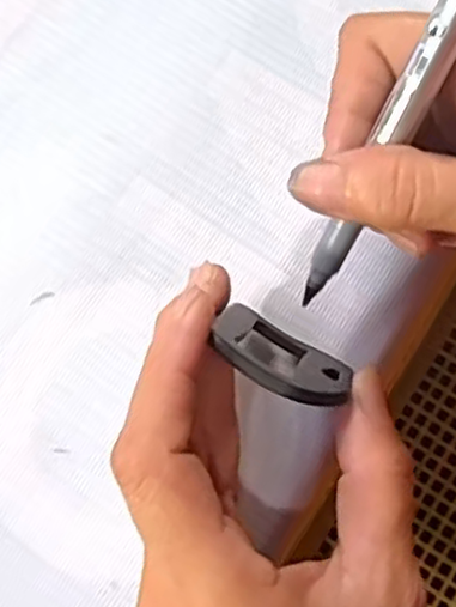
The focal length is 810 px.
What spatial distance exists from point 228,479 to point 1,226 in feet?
0.384

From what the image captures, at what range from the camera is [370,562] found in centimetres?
20.7

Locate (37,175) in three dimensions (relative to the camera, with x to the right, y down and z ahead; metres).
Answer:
(-0.065, -0.044, 0.281)

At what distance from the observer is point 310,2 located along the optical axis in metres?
0.282

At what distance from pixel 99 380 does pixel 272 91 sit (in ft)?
0.371

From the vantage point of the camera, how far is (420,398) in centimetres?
41.5

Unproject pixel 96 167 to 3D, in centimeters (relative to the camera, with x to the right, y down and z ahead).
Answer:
(-4.5, -4.7, 28.0)

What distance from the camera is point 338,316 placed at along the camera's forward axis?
260mm

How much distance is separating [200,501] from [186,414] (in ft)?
0.063

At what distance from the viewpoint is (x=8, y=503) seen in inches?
10.34

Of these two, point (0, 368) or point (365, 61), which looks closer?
point (365, 61)

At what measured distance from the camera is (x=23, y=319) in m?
0.275

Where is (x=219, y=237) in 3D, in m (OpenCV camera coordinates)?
(-0.002, -0.022, 0.271)

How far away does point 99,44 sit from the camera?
0.945 feet

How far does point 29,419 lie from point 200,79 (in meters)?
0.127

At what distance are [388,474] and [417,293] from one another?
6.8 cm

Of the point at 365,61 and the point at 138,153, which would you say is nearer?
the point at 365,61

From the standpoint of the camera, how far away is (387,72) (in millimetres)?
202

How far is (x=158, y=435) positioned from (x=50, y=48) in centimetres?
16.4

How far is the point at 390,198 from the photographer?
0.193m
